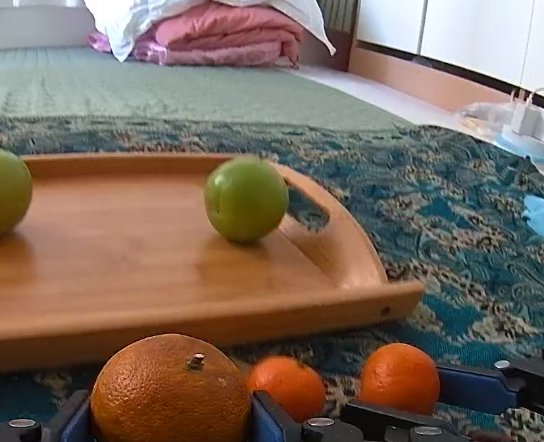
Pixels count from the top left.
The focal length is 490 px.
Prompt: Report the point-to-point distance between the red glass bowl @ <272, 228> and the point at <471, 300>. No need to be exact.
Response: I can't tell, because I don't see any red glass bowl.

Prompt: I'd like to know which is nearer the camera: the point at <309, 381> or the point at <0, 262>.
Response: the point at <309, 381>

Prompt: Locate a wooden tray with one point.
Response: <79, 288>

